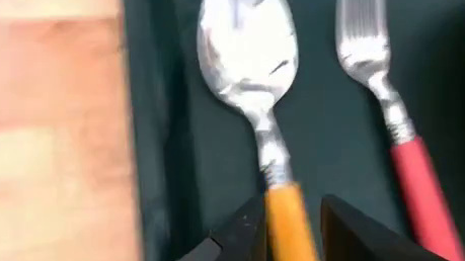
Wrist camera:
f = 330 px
1. Suppose the frame gets spun around a half turn. Would the spoon located at (244,46) then be to the left or right of the fork located at (393,102)?
right
2. If the image were rotated by 180 degrees, would the spoon located at (244,46) lie to the right or left of the fork located at (393,102)?
right
3. In OpenGL-style texture coordinates with v = 0 at the bottom of the image, which has the smaller v, the spoon located at (244,46) or the fork located at (393,102)?
the fork
